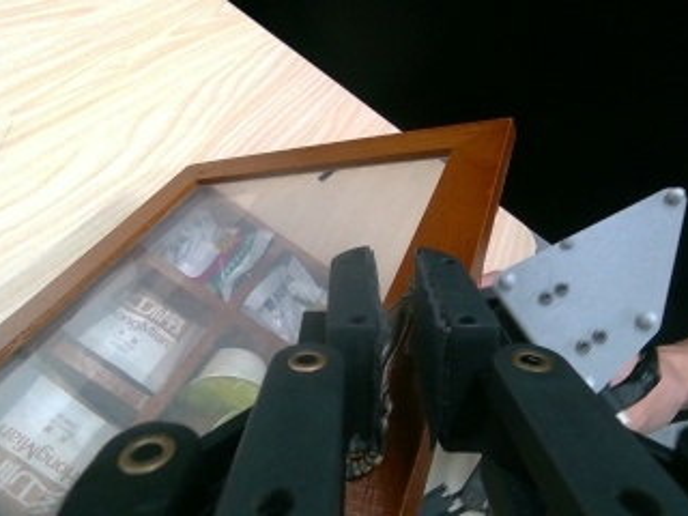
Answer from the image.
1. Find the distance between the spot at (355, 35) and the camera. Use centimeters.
Around 80.6 cm.
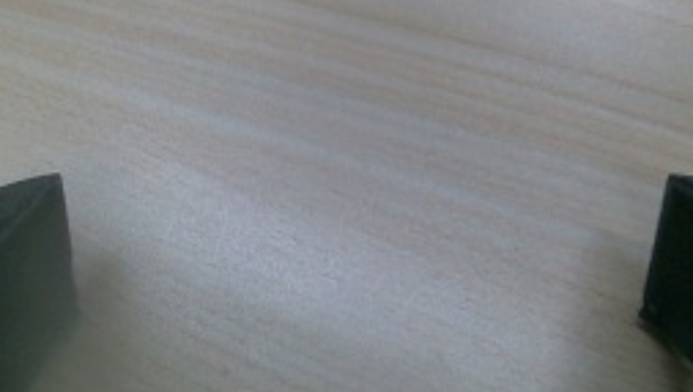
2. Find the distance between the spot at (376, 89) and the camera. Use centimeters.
Around 11.8 cm.
